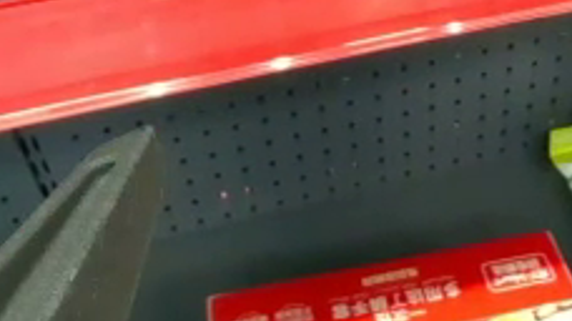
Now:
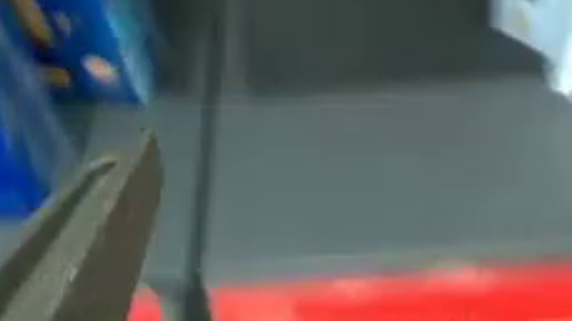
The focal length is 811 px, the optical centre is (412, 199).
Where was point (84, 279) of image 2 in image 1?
on the gripper
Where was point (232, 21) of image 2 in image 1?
out of view
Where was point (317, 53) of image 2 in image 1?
out of view
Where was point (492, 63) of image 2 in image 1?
out of view
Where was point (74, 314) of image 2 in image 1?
on the gripper
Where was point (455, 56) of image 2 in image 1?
out of view
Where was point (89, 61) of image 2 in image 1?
out of view
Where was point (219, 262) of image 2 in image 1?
out of view
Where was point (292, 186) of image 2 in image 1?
out of view
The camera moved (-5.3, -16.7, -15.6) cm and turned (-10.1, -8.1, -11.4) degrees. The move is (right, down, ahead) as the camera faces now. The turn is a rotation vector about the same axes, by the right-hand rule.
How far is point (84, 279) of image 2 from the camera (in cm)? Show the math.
Match in image 1: it moves with the camera, so can't triangulate
Depth by eye ≈ 9.5 cm
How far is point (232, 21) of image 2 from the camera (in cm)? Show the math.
Match in image 1: out of view, so can't triangulate
Depth by eye ≈ 51.5 cm
